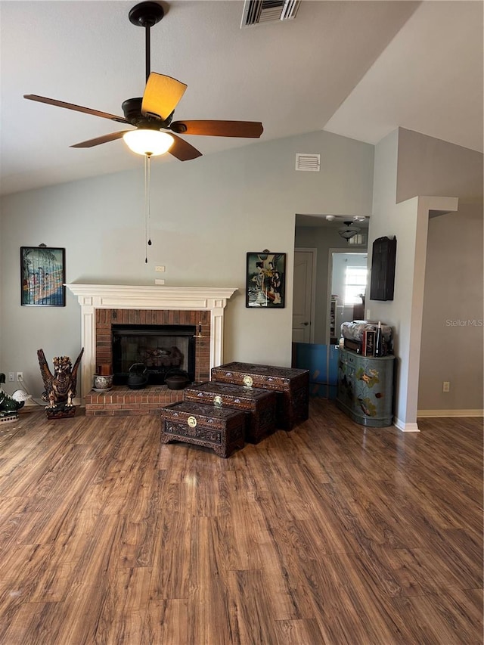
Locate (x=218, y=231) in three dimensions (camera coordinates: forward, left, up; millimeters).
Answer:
(4938, 290, 1141)

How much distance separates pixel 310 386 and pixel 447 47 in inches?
153

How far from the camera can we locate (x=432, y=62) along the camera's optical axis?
127 inches

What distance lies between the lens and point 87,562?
2.05m

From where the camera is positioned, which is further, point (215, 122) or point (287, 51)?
point (287, 51)

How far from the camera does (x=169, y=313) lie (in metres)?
4.82

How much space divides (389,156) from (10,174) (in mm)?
4162

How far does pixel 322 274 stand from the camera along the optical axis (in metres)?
6.79

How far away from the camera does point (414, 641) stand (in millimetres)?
1629

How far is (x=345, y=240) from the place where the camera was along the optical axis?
22.0 ft

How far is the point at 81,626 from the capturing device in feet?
5.46

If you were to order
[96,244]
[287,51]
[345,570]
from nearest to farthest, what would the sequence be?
[345,570], [287,51], [96,244]

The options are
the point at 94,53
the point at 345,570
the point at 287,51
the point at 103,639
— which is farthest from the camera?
the point at 287,51

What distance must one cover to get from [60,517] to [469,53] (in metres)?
4.45

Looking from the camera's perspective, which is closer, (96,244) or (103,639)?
(103,639)

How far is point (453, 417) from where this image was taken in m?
4.65

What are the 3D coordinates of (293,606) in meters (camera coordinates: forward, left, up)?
(1.80, -0.23, -1.30)

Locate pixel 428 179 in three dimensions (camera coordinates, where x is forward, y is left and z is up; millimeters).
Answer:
(4387, -2083, 1597)

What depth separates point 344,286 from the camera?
752 centimetres

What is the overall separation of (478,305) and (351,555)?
3.60 metres

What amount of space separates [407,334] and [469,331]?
106cm

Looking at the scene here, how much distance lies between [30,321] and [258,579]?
405 cm

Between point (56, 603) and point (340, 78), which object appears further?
point (340, 78)
